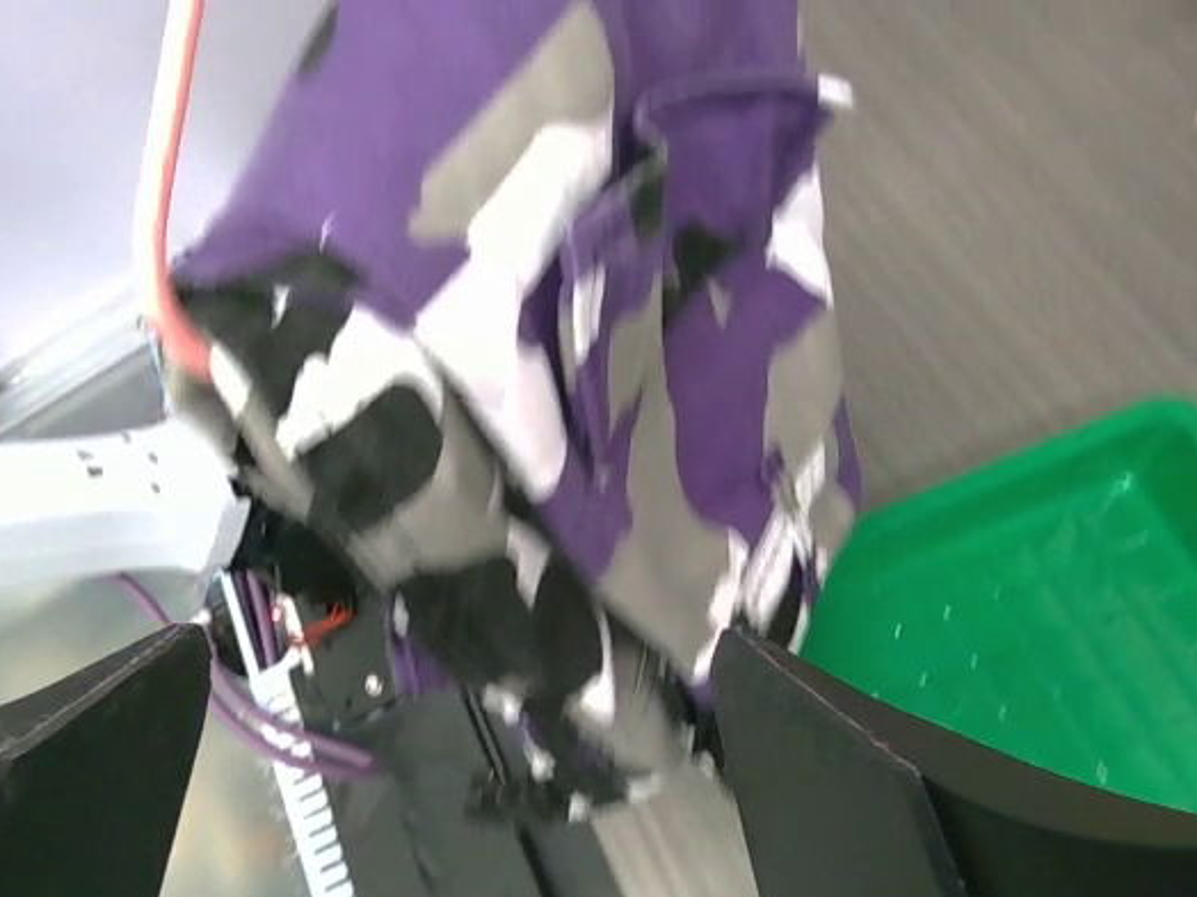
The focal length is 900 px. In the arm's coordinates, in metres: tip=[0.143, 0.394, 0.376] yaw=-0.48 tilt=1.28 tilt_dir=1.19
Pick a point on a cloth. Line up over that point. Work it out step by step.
Cloth: pixel (505, 284)
Where the gripper would land: (570, 741)
Gap right in the image ≈ 0.012 m, ignoring height (the point only appears left of the landing spot because of the viewpoint)
Gap up in the image ≈ 0.067 m
Image right, in the arm's axes = (cos(yaw), sin(yaw)) = (cos(-0.48), sin(-0.48)) = (0.887, -0.462)
Image up, in the arm's axes = (-sin(yaw), cos(yaw)) = (0.462, 0.887)
Move = gap right × image right + gap up × image up = 0.012 × (0.887, -0.462) + 0.067 × (0.462, 0.887) = (0.042, 0.054) m
Goal = tip + move = (0.143, 0.394) + (0.042, 0.054) = (0.185, 0.448) m
Distance to move = √(0.042² + 0.054²) = 0.068 m
Already lined up (within 0.02 m)? 0.068 ≥ 0.02, so no
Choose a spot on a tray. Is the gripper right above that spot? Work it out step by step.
Tray: pixel (1013, 605)
Where the gripper would land: (570, 741)
Gap right in the image ≈ 0.171 m
Gap up in the image ≈ 0.100 m
Image right, in the arm's axes = (cos(yaw), sin(yaw)) = (cos(-0.48), sin(-0.48)) = (0.887, -0.462)
Image up, in the arm's axes = (-sin(yaw), cos(yaw)) = (0.462, 0.887)
Move = gap right × image right + gap up × image up = 0.171 × (0.887, -0.462) + 0.100 × (0.462, 0.887) = (0.198, 0.010) m
Goal = tip + move = (0.143, 0.394) + (0.198, 0.010) = (0.341, 0.404) m
Distance to move = √(0.198² + 0.010²) = 0.198 m
Lined up (within 0.02 m)? 0.198 ≥ 0.02, so no
